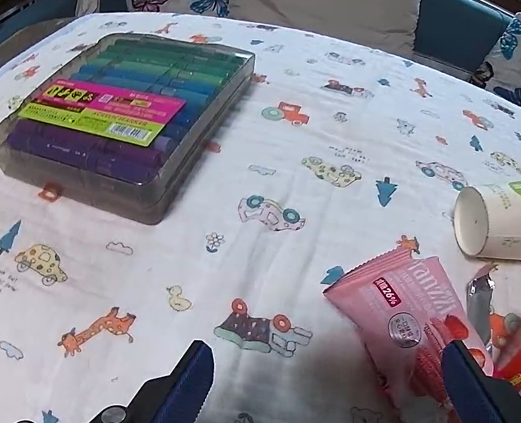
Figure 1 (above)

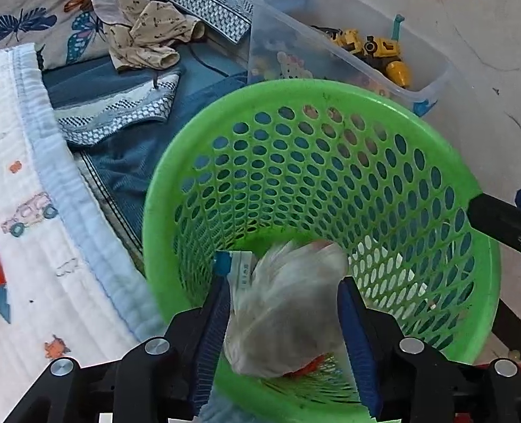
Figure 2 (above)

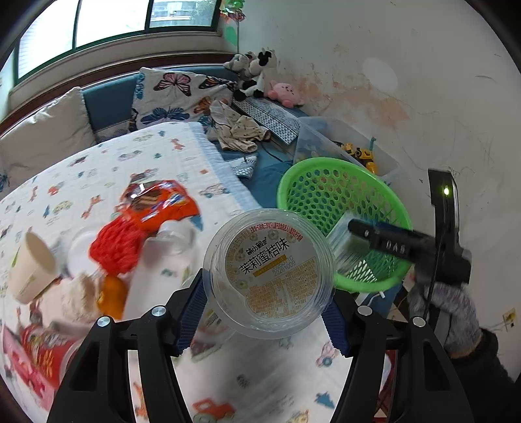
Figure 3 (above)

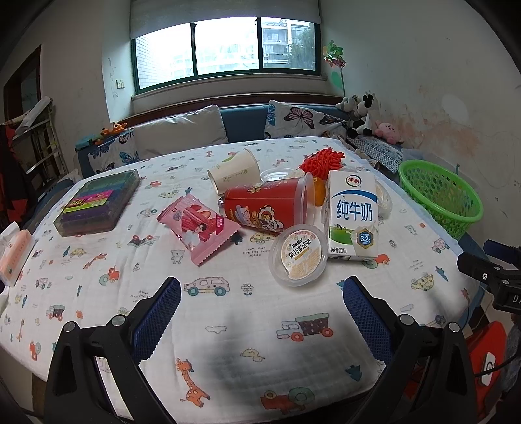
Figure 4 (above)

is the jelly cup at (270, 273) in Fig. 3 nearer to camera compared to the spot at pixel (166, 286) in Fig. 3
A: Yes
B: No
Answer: A: Yes
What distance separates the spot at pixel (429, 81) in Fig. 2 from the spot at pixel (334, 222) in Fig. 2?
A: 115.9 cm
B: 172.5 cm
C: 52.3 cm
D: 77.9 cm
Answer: C: 52.3 cm
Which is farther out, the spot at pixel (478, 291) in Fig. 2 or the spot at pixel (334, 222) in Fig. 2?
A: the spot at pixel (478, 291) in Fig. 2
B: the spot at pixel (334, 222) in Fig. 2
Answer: B: the spot at pixel (334, 222) in Fig. 2
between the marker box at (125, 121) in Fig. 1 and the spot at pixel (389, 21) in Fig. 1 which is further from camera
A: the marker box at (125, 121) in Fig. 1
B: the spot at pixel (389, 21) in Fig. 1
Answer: B: the spot at pixel (389, 21) in Fig. 1
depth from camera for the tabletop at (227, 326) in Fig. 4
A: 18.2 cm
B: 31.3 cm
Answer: A: 18.2 cm
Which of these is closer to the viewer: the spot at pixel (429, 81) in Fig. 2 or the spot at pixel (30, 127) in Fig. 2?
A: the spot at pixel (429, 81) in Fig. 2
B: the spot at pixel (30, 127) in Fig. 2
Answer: B: the spot at pixel (30, 127) in Fig. 2
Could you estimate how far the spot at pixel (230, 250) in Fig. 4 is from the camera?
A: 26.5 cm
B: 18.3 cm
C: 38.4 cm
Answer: A: 26.5 cm
